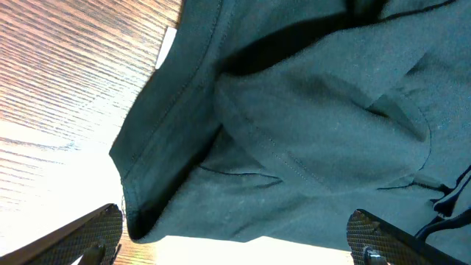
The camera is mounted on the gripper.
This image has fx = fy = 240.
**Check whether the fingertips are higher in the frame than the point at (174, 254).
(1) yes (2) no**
1

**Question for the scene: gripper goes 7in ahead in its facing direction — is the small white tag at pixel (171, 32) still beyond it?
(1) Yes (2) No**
2

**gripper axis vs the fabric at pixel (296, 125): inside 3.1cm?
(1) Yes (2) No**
2

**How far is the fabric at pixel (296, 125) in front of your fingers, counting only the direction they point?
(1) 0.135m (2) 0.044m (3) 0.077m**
3

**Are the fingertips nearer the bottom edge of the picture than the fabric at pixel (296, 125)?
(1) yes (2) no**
1

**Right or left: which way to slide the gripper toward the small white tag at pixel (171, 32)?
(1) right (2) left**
2

